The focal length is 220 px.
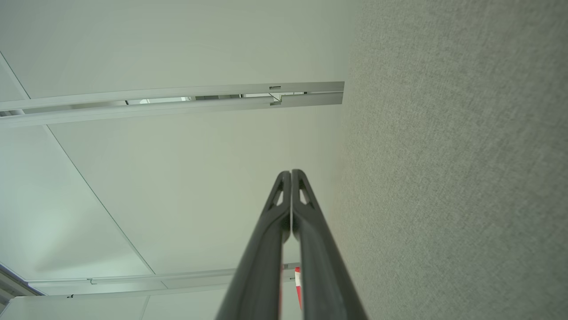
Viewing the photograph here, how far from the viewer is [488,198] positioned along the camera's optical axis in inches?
5.23

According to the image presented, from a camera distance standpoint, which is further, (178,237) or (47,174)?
(178,237)

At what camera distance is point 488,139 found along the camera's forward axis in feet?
0.428

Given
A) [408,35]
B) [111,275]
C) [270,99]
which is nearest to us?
[408,35]

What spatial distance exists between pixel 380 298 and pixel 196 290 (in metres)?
1.379

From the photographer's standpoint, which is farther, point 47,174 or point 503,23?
point 47,174

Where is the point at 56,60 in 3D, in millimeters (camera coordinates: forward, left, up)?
(616, 677, 295)

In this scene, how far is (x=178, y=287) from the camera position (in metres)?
1.324

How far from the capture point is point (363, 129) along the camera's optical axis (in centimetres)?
31.2

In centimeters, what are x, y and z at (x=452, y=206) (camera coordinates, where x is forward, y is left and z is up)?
(16.1, -12.6, -3.5)

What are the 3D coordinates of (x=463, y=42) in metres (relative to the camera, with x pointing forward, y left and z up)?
(0.143, -0.121, 0.079)

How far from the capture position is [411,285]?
21.3 cm

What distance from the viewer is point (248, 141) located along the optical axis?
0.789 metres

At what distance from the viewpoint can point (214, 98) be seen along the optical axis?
27.79 inches

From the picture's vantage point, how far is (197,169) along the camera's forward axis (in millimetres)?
850

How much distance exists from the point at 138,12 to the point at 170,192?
0.639m

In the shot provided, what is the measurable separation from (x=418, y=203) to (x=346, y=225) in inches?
8.54

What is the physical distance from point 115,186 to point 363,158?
98.8cm

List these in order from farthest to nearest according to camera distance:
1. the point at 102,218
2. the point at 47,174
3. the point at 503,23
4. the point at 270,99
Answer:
the point at 102,218, the point at 47,174, the point at 270,99, the point at 503,23

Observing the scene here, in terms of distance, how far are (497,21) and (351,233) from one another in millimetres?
329

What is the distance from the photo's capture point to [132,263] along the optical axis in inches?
46.45

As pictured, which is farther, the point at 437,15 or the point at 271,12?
the point at 271,12

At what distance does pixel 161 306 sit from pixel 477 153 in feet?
5.248
